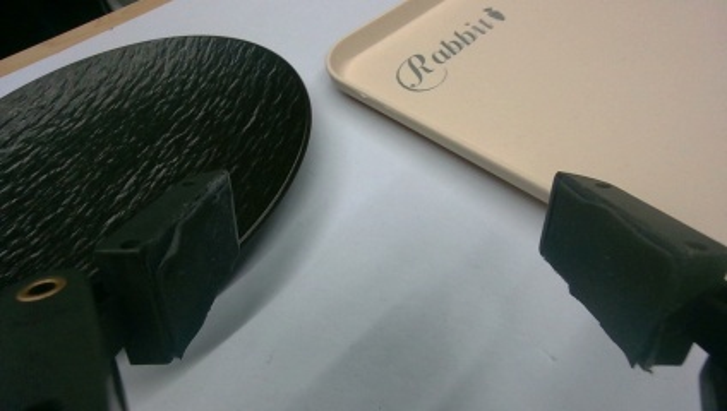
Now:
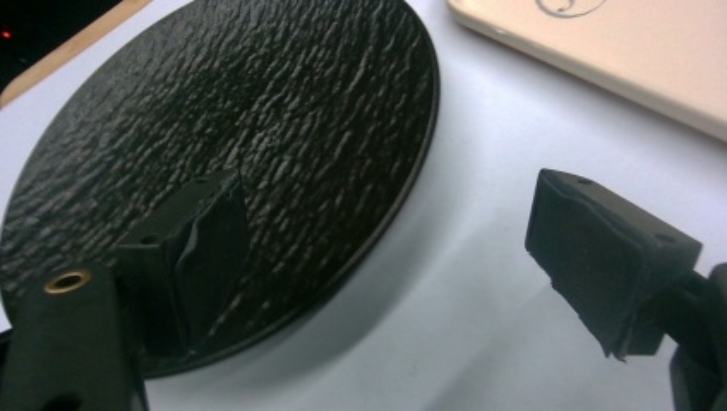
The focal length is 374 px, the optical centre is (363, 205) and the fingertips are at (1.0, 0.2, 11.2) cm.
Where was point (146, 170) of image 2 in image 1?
[38, 194]
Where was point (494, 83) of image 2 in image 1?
[361, 135]
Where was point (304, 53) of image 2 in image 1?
[208, 102]
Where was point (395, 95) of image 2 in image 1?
[276, 136]
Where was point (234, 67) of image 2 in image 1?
[143, 109]
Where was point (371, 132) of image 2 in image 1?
[253, 165]
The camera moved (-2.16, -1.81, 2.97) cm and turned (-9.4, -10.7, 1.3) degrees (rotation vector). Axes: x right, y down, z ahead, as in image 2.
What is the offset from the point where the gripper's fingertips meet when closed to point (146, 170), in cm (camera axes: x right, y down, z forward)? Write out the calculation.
Same point in image 1: (38, 194)
Lens distortion: small
With the camera's turn undone = (38, 194) rotated by (9.4, 10.7, -1.3) degrees = (140, 143)
Parallax in y = 143 - 170 = -27 px
Pixels from centre = 143 - 205 = -62 px
Depth = (focal length * move down - pixels from centre * move ahead) / parallax = (374 * (-1.81) - (-62) * 2.97) / (-27) = (-676.94 - (-184.14)) / (-27) = -492.8 / (-27) = 18.3 cm
Right of the camera = (x - centre x) * depth / focal length = (146 - 363) * 18.3 / 374 = -10.6 cm
Down from the camera = (y - centre y) * depth / focal length = (170 - 205) * 18.3 / 374 = -1.7 cm
From the fingertips = (right, down, depth) - fingertips = (-10.6, -1.7, 18.3) - (1.0, 0.2, 11.2) = (-11.6, -1.9, 7.1) cm
Would closing now pinch that exact spot? no
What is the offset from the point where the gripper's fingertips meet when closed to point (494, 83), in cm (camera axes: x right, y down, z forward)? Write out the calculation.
Same point in image 1: (361, 135)
Lens distortion: small
With the camera's turn undone = (361, 135) rotated by (9.4, 10.7, -1.3) degrees = (431, 66)
Parallax in x = 431 - 494 = -63 px
Pixels from centre = 431 - 363 = 68 px
Depth = (focal length * move right - pixels from centre * move ahead) / parallax = (374 * (-2.16) - 68 * 2.97) / (-63) = (-807.84 - 201.96) / (-63) = -1009.8 / (-63) = 16.0 cm
Right of the camera = (x - centre x) * depth / focal length = (494 - 363) * 16.0 / 374 = 5.6 cm
Down from the camera = (y - centre y) * depth / focal length = (83 - 205) * 16.0 / 374 = -5.2 cm
From the fingertips = (right, down, depth) - fingertips = (5.6, -5.2, 16.0) - (1.0, 0.2, 11.2) = (4.6, -5.4, 4.8) cm
Would closing now pinch that exact spot? no
